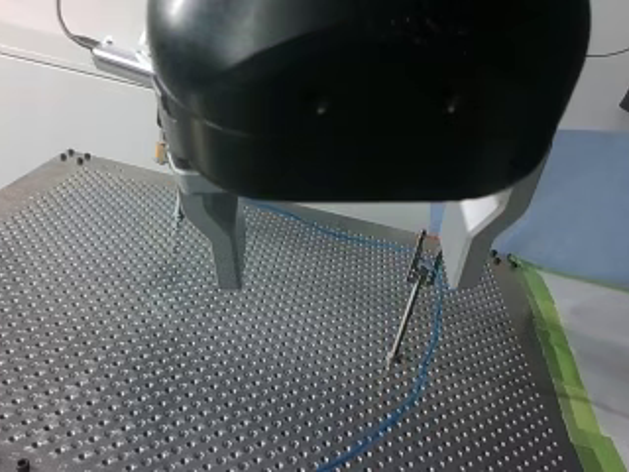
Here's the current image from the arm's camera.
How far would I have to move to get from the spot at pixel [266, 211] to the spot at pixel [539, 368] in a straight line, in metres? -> Roughly 0.492 m.
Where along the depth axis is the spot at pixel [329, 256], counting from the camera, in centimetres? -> Roughly 91.2 cm.
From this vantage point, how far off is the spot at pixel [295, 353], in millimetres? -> Roughly 675 mm.
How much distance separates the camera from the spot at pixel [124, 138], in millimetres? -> Roughly 1517 mm.
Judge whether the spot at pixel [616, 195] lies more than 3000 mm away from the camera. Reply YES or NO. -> NO.
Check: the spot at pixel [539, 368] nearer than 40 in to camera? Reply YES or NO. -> YES.
